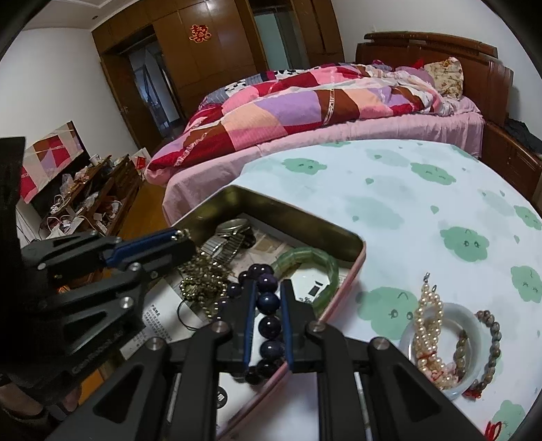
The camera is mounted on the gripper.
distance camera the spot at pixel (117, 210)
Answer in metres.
Maybe 1.544 m.
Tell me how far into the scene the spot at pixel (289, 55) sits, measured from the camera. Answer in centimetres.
292.6 cm from the camera.
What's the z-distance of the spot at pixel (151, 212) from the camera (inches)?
Looks like 61.8 in.
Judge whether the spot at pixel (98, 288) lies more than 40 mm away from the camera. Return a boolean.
True
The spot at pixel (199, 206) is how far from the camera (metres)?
0.197 m from the camera.
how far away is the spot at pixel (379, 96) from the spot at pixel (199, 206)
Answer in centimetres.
About 106.7 cm.
